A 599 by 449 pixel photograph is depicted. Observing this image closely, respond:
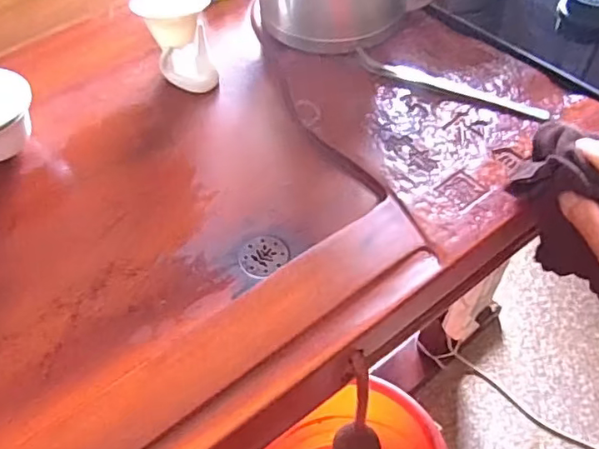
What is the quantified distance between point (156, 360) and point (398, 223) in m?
0.192

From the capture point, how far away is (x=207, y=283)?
398mm

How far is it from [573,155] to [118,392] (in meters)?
0.333

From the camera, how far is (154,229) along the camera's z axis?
0.428 metres

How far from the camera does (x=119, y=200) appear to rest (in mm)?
448

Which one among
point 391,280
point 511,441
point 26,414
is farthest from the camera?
point 511,441

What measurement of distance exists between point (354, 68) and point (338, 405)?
692mm

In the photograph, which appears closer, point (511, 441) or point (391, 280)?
point (391, 280)

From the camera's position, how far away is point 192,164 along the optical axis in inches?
18.35

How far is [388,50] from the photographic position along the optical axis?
1.768ft

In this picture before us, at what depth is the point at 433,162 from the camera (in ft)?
1.471

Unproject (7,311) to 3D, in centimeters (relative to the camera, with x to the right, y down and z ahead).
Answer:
(-20.5, 6.1, 38.8)

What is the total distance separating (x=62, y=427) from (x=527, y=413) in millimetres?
1020

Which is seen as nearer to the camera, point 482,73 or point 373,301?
point 373,301

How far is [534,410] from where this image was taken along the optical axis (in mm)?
1121

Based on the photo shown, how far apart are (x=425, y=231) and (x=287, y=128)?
0.515 ft

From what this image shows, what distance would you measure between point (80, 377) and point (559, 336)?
1.119m

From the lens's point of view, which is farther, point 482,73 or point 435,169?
point 482,73

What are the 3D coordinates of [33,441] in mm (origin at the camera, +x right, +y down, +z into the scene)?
(-155, 127, 321)

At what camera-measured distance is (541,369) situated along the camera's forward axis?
1175 mm

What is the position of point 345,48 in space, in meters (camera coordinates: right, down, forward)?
(0.042, -0.163, 0.537)

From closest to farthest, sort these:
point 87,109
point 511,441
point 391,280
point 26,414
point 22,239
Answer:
point 26,414 → point 391,280 → point 22,239 → point 87,109 → point 511,441

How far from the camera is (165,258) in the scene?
412 millimetres
